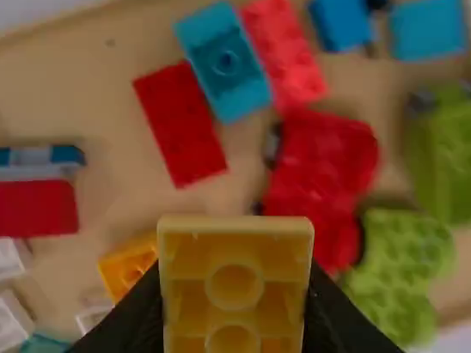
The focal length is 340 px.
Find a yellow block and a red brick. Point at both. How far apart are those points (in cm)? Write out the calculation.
Yellow block: at (235, 260), depth: about 7.1 cm
Red brick: at (180, 123), depth: about 18.3 cm
Gap across the image: about 4.8 cm
Depth gap = 18.3 - 7.1 = 11.2 cm
Total distance = sqrt(gap across the image^2 + depth gap^2) = sqrt(4.8^2 + 11.2^2) = 12.2 cm
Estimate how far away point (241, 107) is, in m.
0.184
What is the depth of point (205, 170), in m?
0.190
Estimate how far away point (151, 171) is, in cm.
20.5
